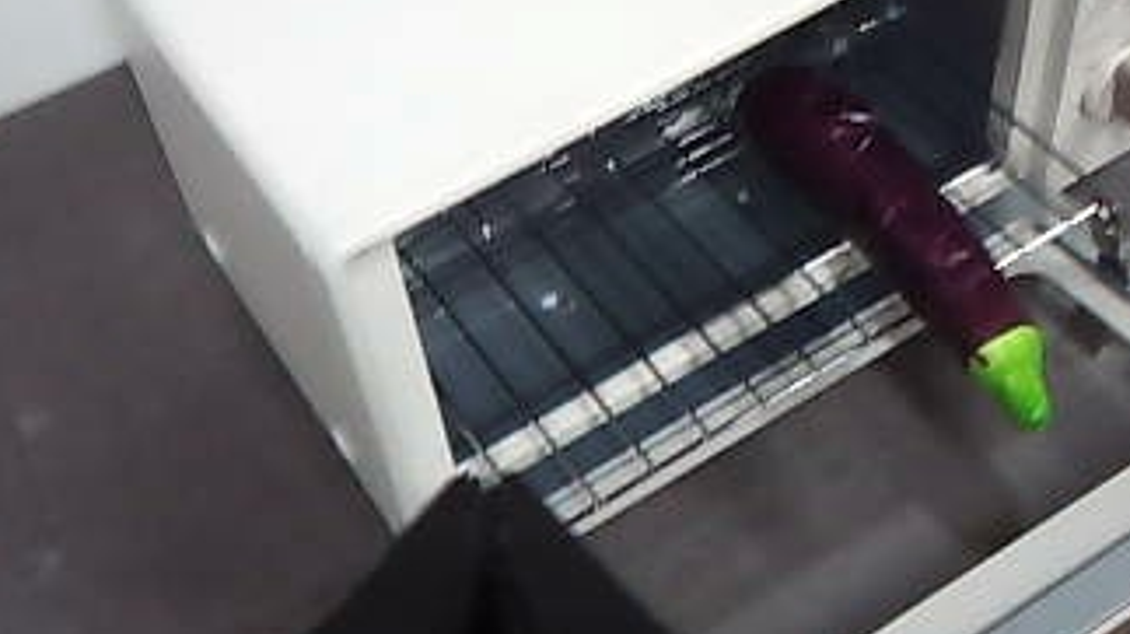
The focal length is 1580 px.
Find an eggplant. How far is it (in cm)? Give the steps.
Position in the image: (820, 134)
Endpoints: (763, 74), (1044, 372)
Apparent span = √((1044 − 763)² + (372 − 74)²) = 410 px
Physical span ≈ 15.3 cm
Depth = focal length × physical span ÷ apparent span = 1580 × 15.3 ÷ 410 = 59.0 cm
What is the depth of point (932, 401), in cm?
62.9
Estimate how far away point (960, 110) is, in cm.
65.7
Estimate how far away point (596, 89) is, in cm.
48.3
